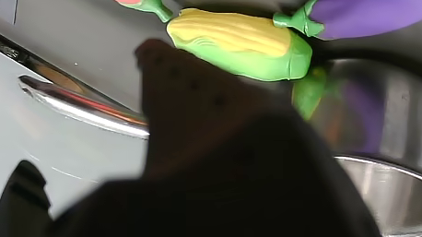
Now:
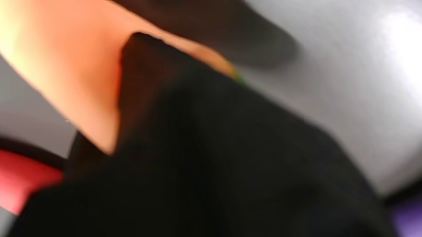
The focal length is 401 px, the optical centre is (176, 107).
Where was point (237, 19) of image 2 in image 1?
out of view
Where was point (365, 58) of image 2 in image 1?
out of view
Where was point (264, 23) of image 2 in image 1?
out of view
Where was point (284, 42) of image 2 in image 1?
out of view
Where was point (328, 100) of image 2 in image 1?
out of view
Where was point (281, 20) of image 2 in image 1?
out of view
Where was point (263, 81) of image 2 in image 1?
out of view
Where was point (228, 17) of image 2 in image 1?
out of view
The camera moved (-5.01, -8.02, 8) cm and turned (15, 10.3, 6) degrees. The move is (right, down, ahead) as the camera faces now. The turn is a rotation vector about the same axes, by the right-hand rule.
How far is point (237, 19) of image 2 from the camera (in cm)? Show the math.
Match in image 1: out of view, so can't triangulate
Estimated depth ~ 12.7 cm
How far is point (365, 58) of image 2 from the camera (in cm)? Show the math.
Match in image 1: out of view, so can't triangulate
Estimated depth ~ 12.7 cm
